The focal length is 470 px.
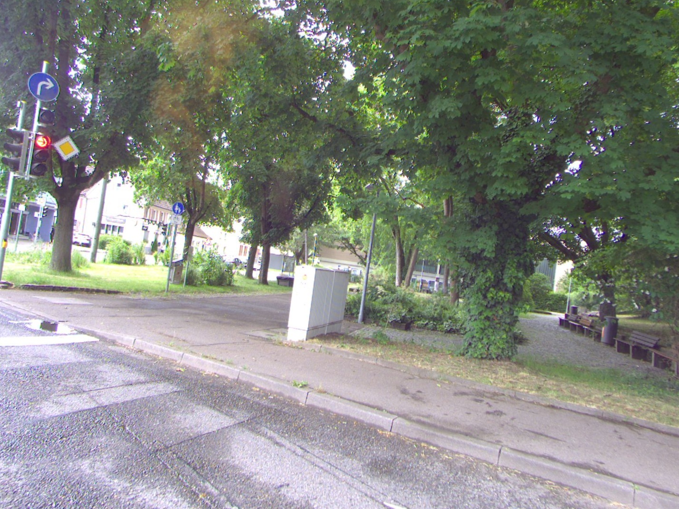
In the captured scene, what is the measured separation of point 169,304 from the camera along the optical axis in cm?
1266

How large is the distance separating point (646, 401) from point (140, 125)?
14.7 meters

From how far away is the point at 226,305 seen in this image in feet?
46.4

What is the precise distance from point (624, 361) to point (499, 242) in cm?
860

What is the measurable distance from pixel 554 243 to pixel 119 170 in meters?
23.0

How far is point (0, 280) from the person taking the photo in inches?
420

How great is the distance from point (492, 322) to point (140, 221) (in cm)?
5691

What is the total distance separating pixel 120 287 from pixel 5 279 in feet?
11.6

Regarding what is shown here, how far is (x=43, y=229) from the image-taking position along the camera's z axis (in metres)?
46.1

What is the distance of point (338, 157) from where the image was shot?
984 centimetres

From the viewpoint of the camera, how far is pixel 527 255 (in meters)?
8.24

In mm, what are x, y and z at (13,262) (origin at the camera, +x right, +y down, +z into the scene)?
(-13004, 293, 18642)

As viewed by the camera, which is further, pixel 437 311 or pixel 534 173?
pixel 437 311

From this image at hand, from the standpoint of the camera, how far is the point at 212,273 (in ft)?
69.4

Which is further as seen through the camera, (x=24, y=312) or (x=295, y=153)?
(x=295, y=153)

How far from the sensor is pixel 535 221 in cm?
844

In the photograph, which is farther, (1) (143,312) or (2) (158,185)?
(2) (158,185)

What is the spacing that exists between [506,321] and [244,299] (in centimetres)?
1105

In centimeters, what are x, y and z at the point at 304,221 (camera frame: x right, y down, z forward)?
(-198, -176, 2627)

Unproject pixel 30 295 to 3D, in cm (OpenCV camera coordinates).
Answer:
(-674, 87, 1020)

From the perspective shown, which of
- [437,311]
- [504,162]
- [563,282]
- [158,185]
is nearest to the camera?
[504,162]

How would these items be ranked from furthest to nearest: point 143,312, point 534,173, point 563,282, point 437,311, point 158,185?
1. point 563,282
2. point 158,185
3. point 437,311
4. point 143,312
5. point 534,173

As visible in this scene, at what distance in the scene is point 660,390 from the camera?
8041 millimetres
